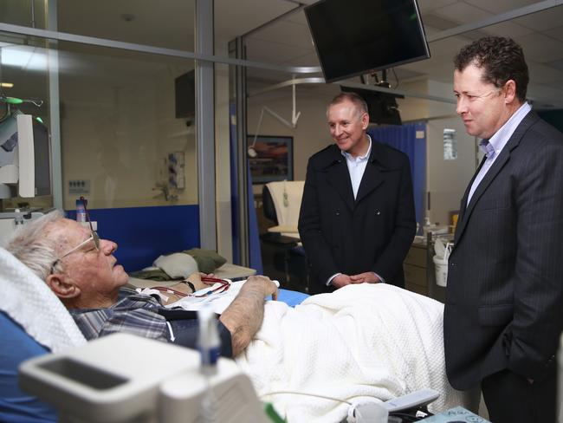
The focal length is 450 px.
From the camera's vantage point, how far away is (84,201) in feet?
8.38

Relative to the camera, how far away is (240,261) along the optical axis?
382 cm

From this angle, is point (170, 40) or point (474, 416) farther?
point (170, 40)

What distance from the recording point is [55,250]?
1297mm

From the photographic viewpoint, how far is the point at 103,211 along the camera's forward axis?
273 cm

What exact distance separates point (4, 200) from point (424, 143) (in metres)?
5.28

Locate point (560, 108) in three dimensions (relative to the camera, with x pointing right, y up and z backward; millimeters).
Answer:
(4996, 1836, -8000)

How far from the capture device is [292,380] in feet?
4.14

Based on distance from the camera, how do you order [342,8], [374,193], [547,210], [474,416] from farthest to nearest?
1. [342,8]
2. [374,193]
3. [547,210]
4. [474,416]

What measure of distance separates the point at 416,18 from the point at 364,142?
771 millimetres

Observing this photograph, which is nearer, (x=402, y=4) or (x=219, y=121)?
(x=402, y=4)

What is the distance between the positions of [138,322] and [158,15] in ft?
8.75

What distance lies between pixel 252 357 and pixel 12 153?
163 cm

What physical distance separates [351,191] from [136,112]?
5.28 ft

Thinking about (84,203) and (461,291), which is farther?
(84,203)

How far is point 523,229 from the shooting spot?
3.97 feet

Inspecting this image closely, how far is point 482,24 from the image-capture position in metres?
2.31

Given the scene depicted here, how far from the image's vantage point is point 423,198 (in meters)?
6.26

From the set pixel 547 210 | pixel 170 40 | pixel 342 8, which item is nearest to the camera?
pixel 547 210

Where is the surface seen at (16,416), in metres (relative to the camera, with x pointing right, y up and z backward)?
(-0.55, -0.43, -0.94)

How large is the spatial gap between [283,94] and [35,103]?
5.03 meters

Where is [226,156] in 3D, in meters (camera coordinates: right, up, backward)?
(-0.46, 0.46, -3.71)

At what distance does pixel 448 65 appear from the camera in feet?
18.4
